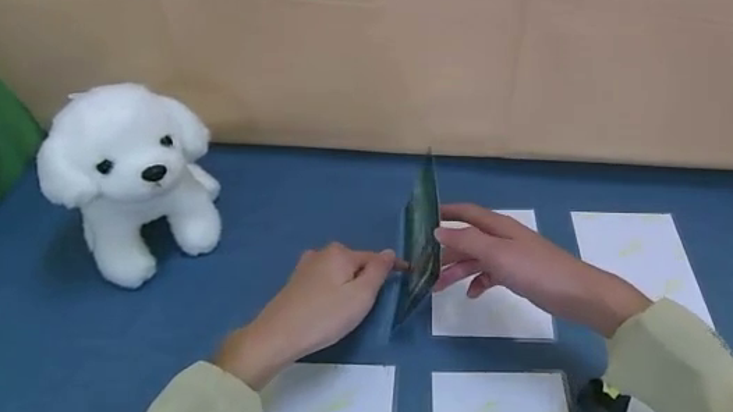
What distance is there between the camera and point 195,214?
62.9cm

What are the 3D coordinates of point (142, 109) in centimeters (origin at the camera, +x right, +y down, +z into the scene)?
(-17.4, -8.4, 52.8)

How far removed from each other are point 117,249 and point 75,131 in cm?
13.7

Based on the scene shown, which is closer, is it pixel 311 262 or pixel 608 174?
pixel 311 262

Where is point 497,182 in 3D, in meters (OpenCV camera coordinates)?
(0.140, -0.027, 0.703)

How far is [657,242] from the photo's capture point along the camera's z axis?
2.120 feet

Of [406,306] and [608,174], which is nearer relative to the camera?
[406,306]

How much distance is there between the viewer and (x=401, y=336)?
0.577m

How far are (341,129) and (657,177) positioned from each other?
35.1 centimetres

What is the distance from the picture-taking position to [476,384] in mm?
558

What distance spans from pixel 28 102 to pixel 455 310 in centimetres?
49.1

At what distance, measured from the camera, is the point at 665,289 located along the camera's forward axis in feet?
1.983

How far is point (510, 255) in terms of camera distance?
45.9 centimetres

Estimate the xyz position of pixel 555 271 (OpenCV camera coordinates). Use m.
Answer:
(0.128, 0.049, 0.451)

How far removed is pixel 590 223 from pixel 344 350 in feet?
0.937

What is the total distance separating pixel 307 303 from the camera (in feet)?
1.648

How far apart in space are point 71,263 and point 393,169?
1.067 feet

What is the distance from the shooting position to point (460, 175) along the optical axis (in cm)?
70.9

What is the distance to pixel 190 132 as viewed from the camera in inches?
22.03

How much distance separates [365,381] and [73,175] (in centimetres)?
28.3
